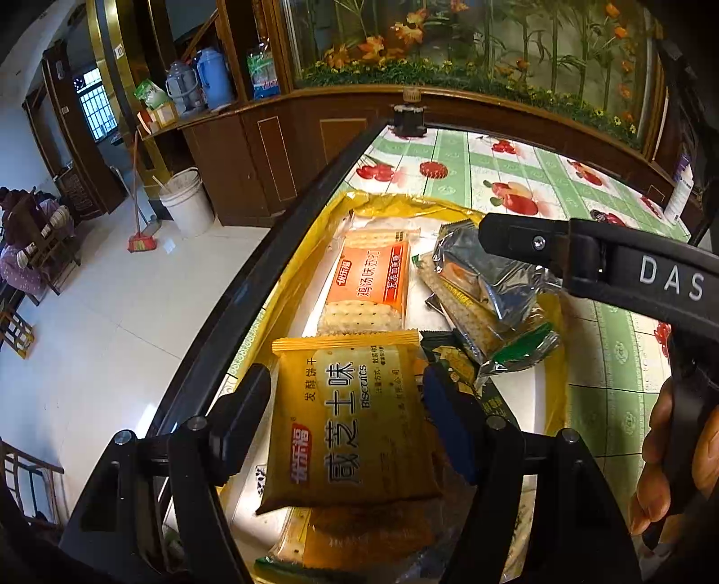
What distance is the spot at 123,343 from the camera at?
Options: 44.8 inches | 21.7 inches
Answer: 44.8 inches
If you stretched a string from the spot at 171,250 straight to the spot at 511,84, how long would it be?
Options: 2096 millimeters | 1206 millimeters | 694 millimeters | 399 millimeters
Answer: 2096 millimeters
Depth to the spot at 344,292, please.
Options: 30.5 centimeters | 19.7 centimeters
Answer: 19.7 centimeters
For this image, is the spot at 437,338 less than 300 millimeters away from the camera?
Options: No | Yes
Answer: Yes
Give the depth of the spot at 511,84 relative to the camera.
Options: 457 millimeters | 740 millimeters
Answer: 740 millimeters
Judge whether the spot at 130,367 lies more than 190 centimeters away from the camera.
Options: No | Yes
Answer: No
